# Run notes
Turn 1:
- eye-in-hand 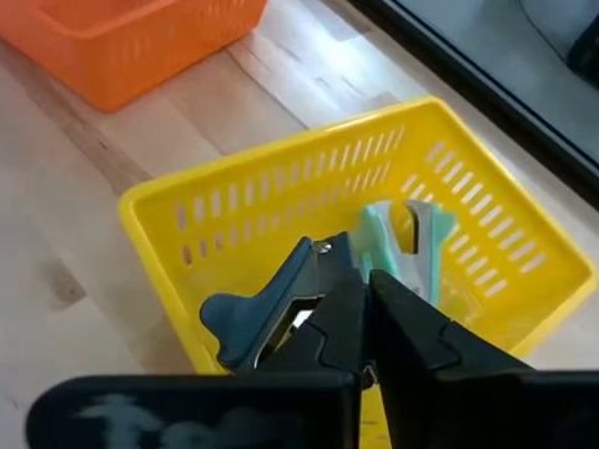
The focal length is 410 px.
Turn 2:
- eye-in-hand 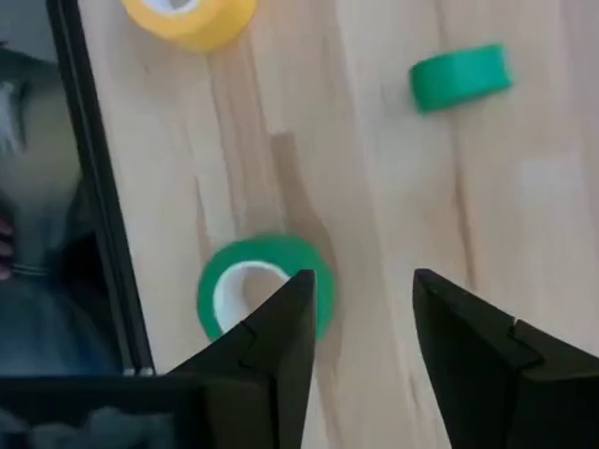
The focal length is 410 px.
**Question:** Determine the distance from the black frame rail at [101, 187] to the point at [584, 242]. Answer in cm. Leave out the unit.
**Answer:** 24

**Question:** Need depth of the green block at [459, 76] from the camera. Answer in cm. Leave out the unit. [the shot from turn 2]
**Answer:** 15

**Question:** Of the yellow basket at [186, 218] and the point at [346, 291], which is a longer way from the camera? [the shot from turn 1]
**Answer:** yellow basket at [186, 218]

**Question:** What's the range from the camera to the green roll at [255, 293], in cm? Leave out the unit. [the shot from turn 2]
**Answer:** 21

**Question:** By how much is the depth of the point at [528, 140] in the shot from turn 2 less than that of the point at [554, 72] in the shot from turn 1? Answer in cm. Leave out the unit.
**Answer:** 190

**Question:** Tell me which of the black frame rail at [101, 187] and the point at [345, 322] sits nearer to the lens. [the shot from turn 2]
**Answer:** point at [345, 322]

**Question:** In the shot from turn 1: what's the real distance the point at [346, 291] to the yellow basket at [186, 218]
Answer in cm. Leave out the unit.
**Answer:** 9

